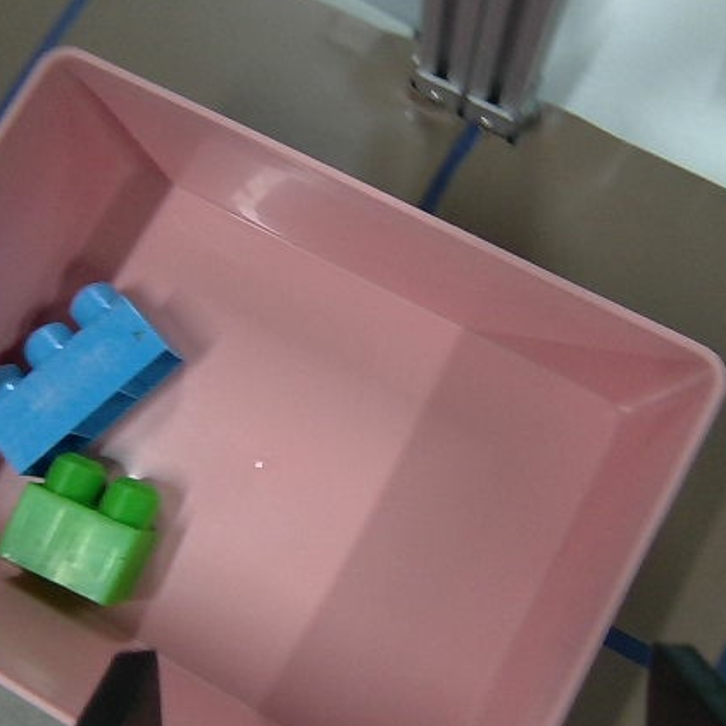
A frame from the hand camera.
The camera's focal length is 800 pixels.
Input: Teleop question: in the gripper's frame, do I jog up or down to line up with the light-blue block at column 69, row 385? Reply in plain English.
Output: To aim directly at the light-blue block at column 69, row 385, the end effector must shift, in its own frame, up.
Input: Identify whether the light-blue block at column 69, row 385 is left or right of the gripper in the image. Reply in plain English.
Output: Measured against the claw, the light-blue block at column 69, row 385 lies left.
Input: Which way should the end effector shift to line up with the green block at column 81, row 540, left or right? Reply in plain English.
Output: Horizontally, the green block at column 81, row 540 is offset from the gripper to the left.
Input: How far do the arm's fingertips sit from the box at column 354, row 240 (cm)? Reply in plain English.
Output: The Euclidean distance from the gripper fingertips to the box at column 354, row 240 is 25.7cm.
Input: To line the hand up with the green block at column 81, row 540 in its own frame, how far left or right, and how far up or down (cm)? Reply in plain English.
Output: To line the gripper up with the green block at column 81, row 540 in its own frame, it should move 13.8cm left and 4.2cm down.
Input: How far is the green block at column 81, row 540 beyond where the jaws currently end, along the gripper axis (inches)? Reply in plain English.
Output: The approach depth from the fingertips to the green block at column 81, row 540 is about 8.8in.
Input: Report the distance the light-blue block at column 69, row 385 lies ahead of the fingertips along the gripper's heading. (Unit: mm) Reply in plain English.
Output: The axial distance from the jaws to the light-blue block at column 69, row 385 is 241mm.
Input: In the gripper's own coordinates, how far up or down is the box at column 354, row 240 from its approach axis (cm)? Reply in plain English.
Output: The TCP, moving up or down in the gripper frame to center on the box at column 354, row 240, needs to go 10.3cm up.
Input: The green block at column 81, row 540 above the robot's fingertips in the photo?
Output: Yes.
